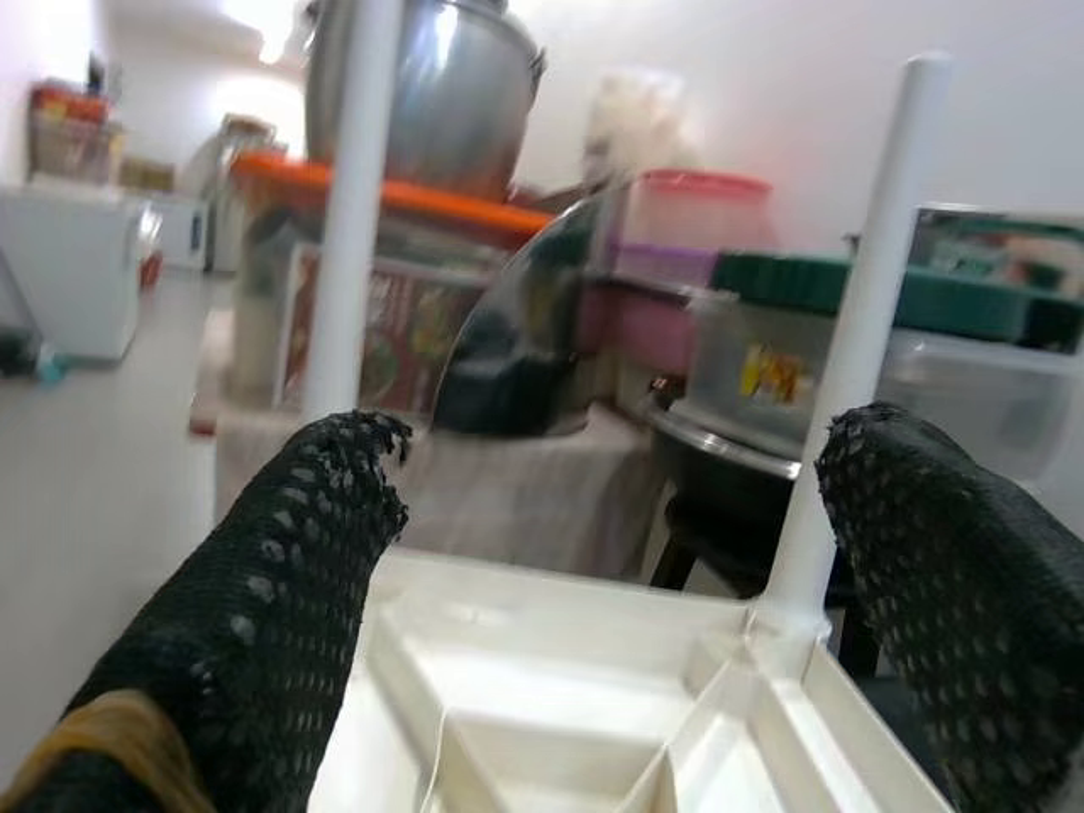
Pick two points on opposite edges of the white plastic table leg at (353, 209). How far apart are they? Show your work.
Real size ~ 2.9 cm
Opposite edges: (330, 207), (378, 212)
Size in the image = sqrt((378 - 330)**2 + (212 - 207)**2) = 48 px
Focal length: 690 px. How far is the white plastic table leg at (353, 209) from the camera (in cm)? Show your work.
Depth = focal length * real size / size in the image = 690 * 2.9 / 48 = 41.7 cm
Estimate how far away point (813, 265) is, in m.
0.660
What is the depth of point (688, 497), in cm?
77.2
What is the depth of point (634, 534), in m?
1.004
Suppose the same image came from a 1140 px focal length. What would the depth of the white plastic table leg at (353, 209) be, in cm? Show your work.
Depth = focal length * real size / size in the image = 1140 * 2.9 / 48 = 68.9 cm
